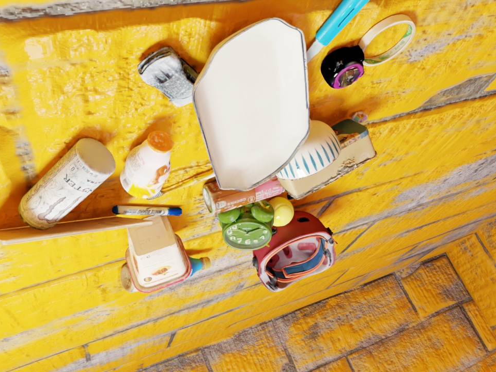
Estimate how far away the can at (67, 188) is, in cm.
62.8
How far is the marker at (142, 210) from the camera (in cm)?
84.2
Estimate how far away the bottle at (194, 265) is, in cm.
110.1
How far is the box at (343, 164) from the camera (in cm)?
82.1
